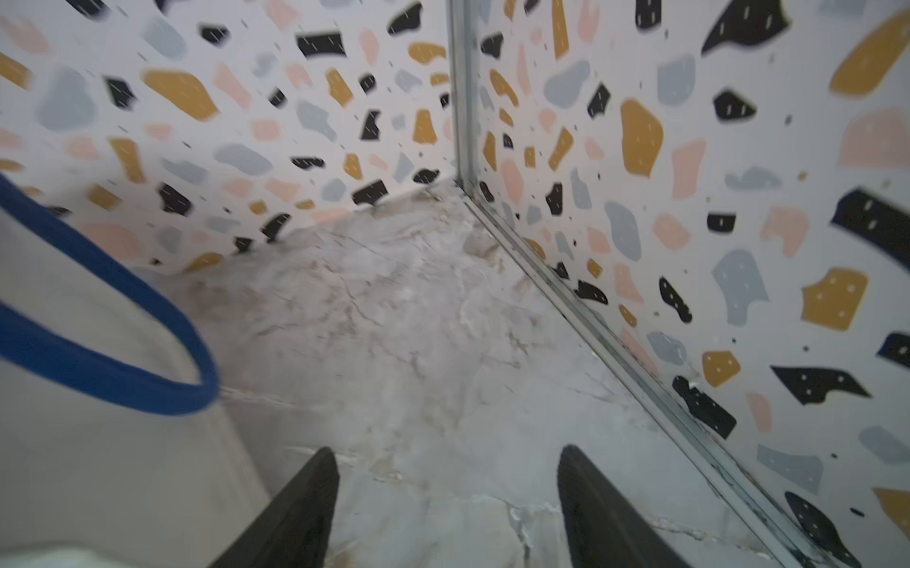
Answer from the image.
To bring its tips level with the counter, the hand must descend 187 millimeters.
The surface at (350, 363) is 0 millimeters above the counter.
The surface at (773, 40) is 227 millimeters above the counter.
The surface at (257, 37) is 214 millimeters above the counter.
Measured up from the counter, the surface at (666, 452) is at 0 millimeters.
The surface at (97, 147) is 153 millimeters above the counter.
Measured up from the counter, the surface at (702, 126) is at 176 millimeters.
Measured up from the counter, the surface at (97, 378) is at 170 millimeters.
